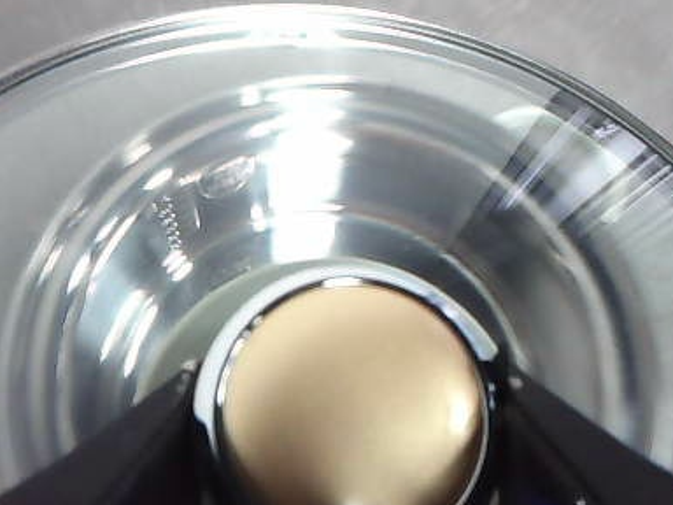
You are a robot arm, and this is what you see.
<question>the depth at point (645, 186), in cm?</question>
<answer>~18 centimetres.</answer>
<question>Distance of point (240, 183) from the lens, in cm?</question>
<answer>~19 centimetres.</answer>
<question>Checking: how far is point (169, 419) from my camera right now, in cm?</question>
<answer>~11 centimetres.</answer>
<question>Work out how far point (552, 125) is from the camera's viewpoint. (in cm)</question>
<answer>~18 centimetres.</answer>
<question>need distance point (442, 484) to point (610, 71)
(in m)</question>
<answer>~0.49 metres.</answer>
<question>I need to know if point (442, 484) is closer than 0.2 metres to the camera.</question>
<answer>Yes.</answer>
